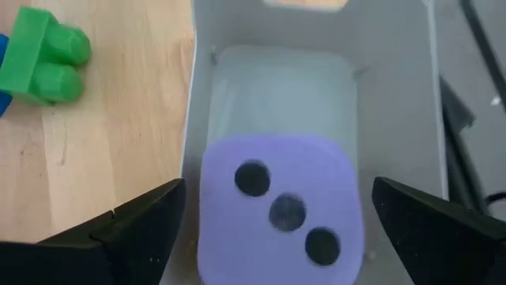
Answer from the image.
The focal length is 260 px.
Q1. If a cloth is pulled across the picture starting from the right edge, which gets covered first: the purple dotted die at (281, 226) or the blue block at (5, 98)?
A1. The purple dotted die

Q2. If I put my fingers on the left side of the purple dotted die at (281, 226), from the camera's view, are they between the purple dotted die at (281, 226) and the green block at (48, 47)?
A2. Yes

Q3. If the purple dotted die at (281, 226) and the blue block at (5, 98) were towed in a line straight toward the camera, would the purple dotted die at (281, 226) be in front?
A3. Yes

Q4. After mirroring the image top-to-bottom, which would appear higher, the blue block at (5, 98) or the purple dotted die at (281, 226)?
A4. The purple dotted die

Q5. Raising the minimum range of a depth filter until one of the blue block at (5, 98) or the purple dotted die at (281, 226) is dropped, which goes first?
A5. The purple dotted die

